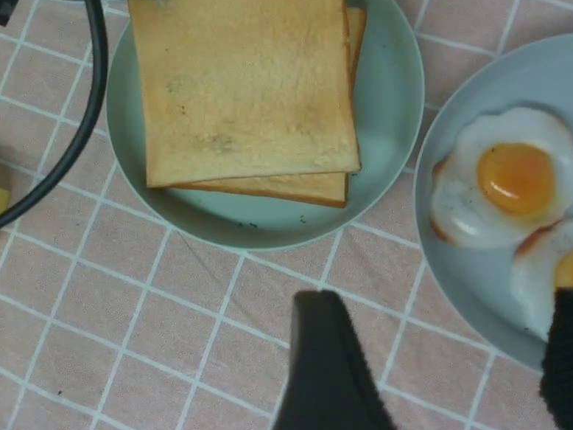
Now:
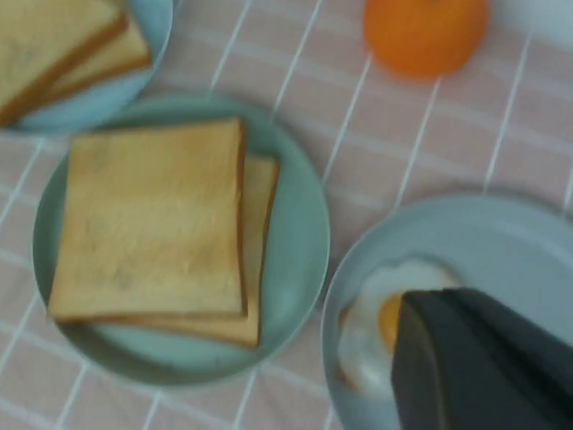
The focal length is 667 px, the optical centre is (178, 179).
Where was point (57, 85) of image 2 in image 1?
out of view
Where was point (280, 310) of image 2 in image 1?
[368, 167]
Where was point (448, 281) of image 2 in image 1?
[557, 129]
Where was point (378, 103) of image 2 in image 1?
out of view
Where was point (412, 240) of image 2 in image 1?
[516, 86]
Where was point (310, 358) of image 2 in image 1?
[401, 215]
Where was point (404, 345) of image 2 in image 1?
on the gripper
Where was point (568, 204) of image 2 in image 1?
out of view
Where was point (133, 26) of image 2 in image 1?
out of view
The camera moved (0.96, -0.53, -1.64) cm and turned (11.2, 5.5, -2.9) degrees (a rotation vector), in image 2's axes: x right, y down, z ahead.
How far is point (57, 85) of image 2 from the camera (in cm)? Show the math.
In image 1: out of view, so can't triangulate
Depth: about 46.5 cm
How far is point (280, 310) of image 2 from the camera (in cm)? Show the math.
In image 1: (368, 167)
Lens distortion: small
With the camera's turn undone = (368, 167) rotated by (-11.2, -5.5, 2.9) degrees = (300, 306)
Parallax in x = 300 - 280 = 20 px
Pixels from centre = 300 - 178 = 122 px
Depth = (focal length * move right - pixels from centre * move ahead) / parallax = (667 * 0.96 - 122 * (-1.64)) / 20 = (640.32 - (-200.08)) / 20 = 840.4 / 20 = 42.0 cm
